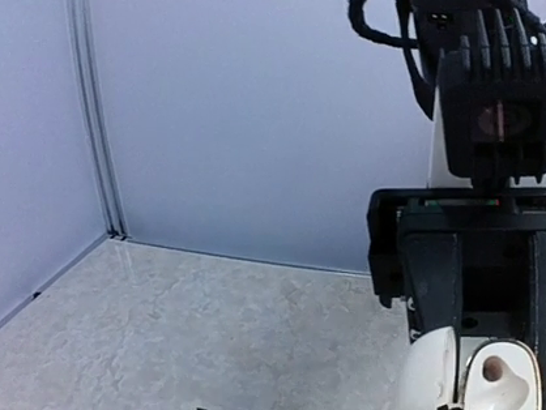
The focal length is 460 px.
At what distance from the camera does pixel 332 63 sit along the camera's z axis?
661mm

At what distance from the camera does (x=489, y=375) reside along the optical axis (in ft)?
0.36

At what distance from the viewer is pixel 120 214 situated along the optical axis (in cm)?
95.2

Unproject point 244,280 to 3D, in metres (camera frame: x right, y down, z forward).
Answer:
(-0.045, 0.119, 0.726)

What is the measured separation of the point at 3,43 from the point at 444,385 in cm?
78.1

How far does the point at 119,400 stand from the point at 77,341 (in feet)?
0.47

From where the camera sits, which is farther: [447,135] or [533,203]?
[533,203]

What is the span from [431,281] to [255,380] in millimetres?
432

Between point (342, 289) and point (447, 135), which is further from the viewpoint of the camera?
point (342, 289)

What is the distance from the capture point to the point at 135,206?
92.9cm

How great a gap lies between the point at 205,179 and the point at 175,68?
20.6cm

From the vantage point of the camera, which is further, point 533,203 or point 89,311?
point 89,311

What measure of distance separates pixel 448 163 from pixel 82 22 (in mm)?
828

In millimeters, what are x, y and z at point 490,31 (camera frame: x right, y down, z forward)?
(56, -45, 104)

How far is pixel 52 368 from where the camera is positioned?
0.56 meters

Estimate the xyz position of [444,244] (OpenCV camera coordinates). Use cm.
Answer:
(6.0, 1.4, 15.3)

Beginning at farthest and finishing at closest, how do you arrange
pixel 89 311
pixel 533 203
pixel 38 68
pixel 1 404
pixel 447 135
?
pixel 38 68
pixel 89 311
pixel 1 404
pixel 533 203
pixel 447 135

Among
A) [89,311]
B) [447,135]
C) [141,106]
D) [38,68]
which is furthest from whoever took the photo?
[141,106]

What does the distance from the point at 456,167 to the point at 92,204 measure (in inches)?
34.43

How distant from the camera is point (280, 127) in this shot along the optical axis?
73.7 cm

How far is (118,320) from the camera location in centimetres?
65.0

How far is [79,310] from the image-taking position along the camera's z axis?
67.6 cm

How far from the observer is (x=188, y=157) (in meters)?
0.83
